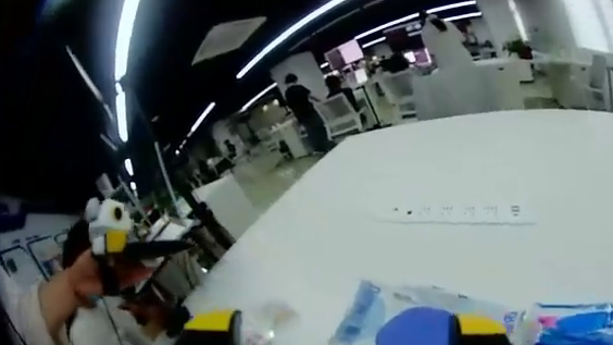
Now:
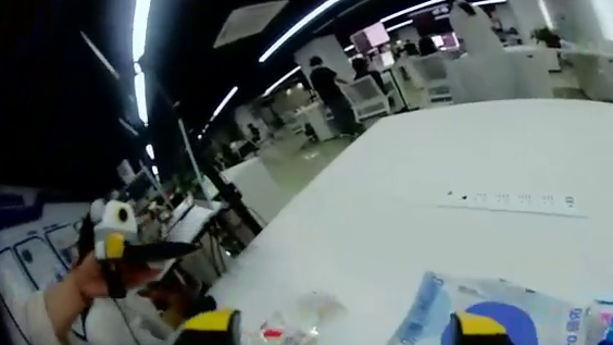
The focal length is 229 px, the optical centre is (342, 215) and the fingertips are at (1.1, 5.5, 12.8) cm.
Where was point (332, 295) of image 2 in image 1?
[286, 303]
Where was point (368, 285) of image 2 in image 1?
[318, 294]
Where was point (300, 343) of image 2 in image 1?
[257, 344]
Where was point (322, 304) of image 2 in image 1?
[278, 311]
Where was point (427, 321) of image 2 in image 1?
[364, 324]
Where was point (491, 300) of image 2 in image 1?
[422, 306]
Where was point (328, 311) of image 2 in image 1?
[284, 317]
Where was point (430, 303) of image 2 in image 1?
[368, 308]
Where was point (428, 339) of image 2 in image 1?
[365, 340]
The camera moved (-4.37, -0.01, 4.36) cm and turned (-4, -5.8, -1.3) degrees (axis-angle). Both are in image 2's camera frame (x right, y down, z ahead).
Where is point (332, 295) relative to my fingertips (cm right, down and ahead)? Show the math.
Same point in image 1: (286, 303)
Lens distortion: too large to triangulate
Estimated depth ≈ 34.0 cm
Right of the camera ≈ -1.6 cm
Down from the camera ≈ 12.4 cm
From the fingertips = (right, down, depth) - fingertips = (-1.6, 12.4, 34.0) - (1.1, 5.5, 12.8) = (-2.7, 6.9, 21.2) cm
Between the fingers? no
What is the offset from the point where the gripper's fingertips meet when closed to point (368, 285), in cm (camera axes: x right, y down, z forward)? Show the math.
Same point in image 1: (318, 294)
Lens distortion: too large to triangulate
Estimated depth ≈ 32.3 cm
Right of the camera ≈ 3.9 cm
Down from the camera ≈ 10.3 cm
From the fingertips = (right, down, depth) - fingertips = (3.9, 10.3, 32.3) - (1.1, 5.5, 12.8) = (2.8, 4.8, 19.5) cm
Between the fingers? no
